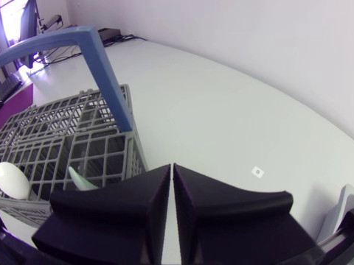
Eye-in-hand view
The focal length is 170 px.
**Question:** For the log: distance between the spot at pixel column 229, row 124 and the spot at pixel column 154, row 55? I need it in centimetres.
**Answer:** 39.7

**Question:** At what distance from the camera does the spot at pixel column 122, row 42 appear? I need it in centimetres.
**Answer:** 72.2

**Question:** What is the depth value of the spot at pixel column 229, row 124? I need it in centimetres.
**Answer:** 30.5

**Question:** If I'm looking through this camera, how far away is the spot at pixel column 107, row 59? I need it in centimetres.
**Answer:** 9.5

